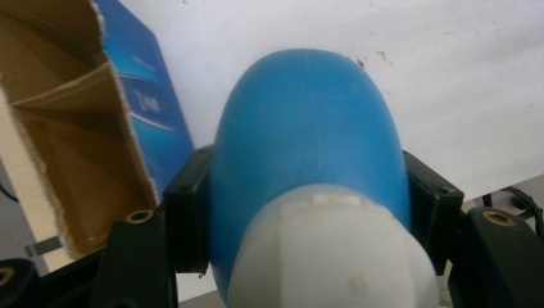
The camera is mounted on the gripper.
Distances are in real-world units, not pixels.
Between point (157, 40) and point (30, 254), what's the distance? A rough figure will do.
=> 411 mm.
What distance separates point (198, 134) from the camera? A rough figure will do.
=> 405 mm.
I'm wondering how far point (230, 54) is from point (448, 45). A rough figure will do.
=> 310 mm.
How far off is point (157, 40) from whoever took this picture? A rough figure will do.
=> 399 mm.
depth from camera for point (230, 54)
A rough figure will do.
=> 398 mm.
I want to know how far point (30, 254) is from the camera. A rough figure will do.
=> 459 mm.
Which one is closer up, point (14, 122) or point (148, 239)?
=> Point (148, 239).
